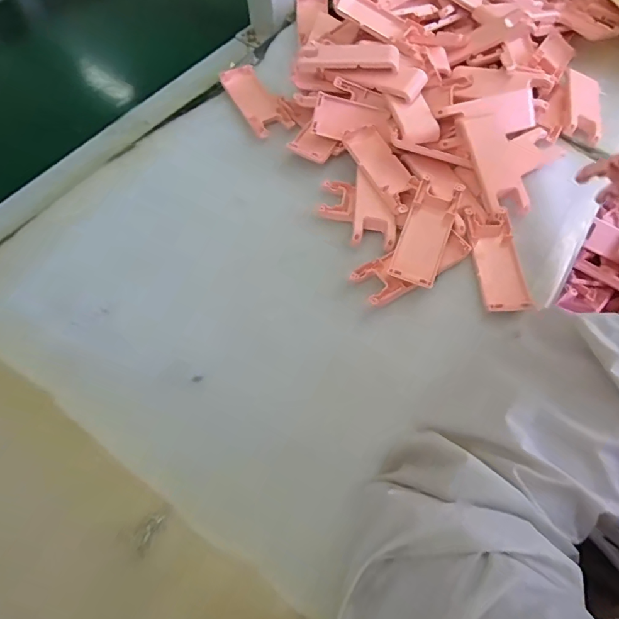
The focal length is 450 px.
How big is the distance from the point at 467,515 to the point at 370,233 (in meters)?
0.261

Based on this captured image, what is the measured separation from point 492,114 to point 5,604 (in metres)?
0.518

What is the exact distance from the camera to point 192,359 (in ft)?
1.182

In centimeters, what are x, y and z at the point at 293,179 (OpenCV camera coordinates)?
(-1.5, -12.8, 43.5)

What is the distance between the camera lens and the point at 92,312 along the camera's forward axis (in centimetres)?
36.4

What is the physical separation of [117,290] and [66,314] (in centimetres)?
4.0

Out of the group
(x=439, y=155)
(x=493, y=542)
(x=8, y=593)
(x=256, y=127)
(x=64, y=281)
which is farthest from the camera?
(x=256, y=127)

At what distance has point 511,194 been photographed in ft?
1.307

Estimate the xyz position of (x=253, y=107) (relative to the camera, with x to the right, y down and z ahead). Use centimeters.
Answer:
(-5.9, -21.6, 47.1)

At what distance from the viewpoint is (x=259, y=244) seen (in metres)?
0.416

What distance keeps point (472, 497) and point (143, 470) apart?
0.224 m

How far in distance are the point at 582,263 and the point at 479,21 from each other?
0.324m

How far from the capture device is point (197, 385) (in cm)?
34.9

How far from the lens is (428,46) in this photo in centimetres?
46.8

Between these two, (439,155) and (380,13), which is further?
(380,13)

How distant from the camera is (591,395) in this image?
217 millimetres

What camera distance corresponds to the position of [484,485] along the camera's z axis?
0.208 meters

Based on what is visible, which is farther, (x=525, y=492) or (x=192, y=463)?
(x=192, y=463)

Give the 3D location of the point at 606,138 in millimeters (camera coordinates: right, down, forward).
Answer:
(321, -186, 460)

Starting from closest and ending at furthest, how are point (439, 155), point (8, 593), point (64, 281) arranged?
1. point (8, 593)
2. point (64, 281)
3. point (439, 155)

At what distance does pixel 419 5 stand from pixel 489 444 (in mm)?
509

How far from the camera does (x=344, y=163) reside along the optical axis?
445 millimetres
